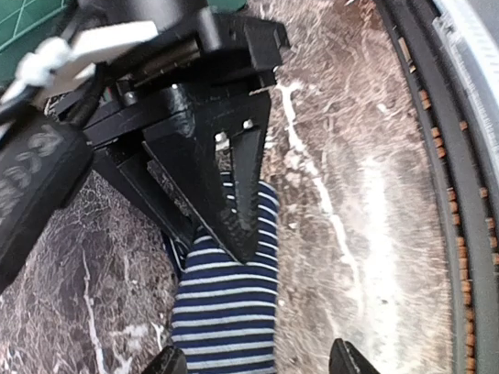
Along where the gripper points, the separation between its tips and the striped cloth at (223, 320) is 3 cm.
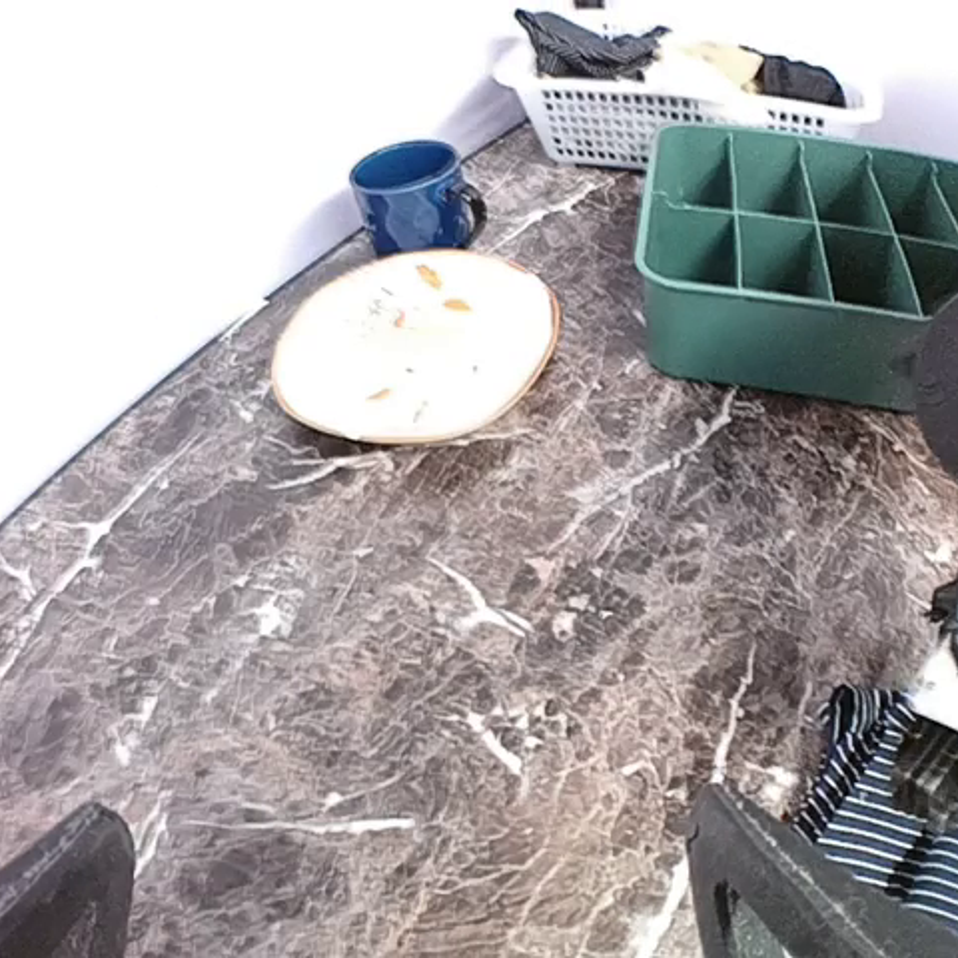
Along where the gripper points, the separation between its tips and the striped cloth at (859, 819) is 9 cm.
